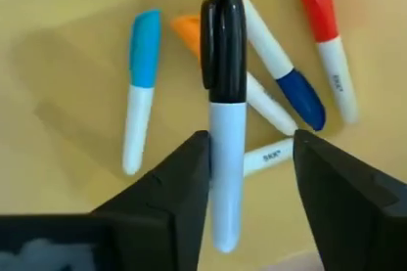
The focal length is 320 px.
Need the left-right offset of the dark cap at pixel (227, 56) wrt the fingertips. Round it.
1 cm to the left.

